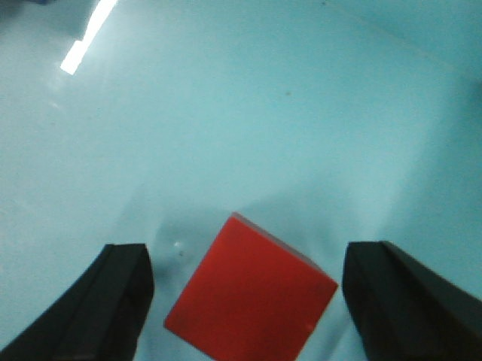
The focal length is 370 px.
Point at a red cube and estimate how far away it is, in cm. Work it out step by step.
Location: (254, 298)
Endpoints: (197, 268), (307, 338)
Size in the image = √((307 - 197)² + (338 - 268)²) = 130 px
Physical size ≈ 3.7 cm
Distance = focal length × physical size / size in the image = 370 × 3.7 / 130 = 10.5 cm
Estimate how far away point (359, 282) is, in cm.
10.1
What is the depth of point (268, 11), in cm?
15.5
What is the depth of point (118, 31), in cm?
15.4
